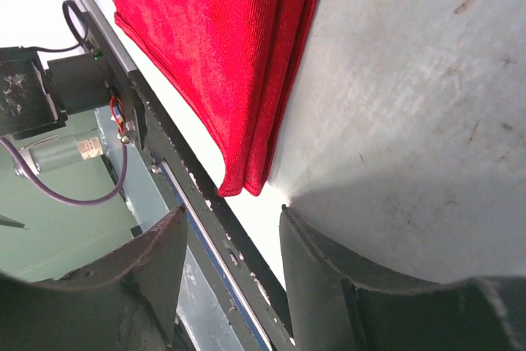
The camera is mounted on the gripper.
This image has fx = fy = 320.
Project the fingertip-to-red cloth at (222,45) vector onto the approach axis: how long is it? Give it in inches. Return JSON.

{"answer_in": 1.7}

